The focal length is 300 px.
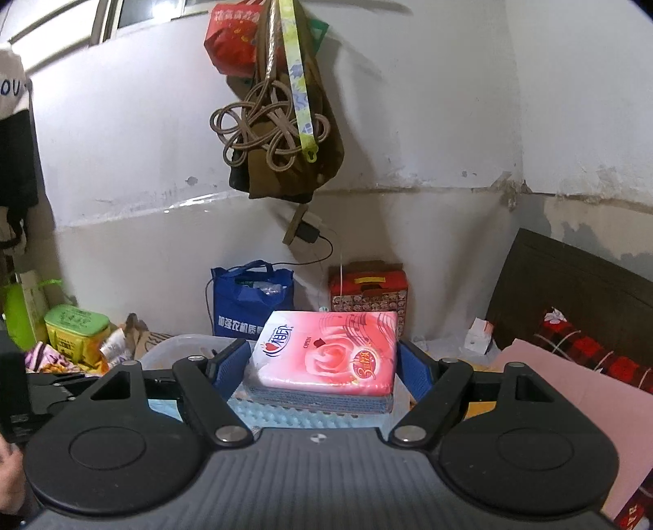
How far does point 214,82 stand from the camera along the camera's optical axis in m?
0.747

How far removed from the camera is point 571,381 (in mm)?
499

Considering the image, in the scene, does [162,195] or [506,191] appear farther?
[506,191]

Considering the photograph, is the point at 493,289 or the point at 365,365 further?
the point at 493,289

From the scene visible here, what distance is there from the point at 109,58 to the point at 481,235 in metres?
1.495

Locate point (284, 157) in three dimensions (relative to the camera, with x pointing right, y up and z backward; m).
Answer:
(-0.088, 0.257, -0.628)

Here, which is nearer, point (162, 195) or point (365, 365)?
point (365, 365)

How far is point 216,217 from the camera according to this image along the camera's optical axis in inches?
34.64

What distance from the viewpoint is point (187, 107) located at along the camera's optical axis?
2.499 feet

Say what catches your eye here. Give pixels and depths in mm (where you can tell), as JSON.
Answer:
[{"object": "pink sheet", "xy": [571, 392], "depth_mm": 477}, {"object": "pink tissue pack", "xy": [326, 350], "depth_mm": 122}, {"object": "light blue mat", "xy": [302, 414]}, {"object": "wall", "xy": [387, 122], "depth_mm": 852}, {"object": "dark headboard", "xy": [571, 294], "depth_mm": 690}]

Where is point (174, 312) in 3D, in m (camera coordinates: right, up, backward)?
(-0.516, -0.128, -0.958)

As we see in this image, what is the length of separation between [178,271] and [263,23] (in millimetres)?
786

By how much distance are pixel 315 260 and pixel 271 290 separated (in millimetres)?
188

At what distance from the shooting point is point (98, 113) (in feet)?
2.319

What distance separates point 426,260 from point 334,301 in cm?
35.1

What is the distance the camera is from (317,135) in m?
0.596

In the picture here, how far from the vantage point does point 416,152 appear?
0.891 meters

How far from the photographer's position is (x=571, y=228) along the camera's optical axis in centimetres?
74.3
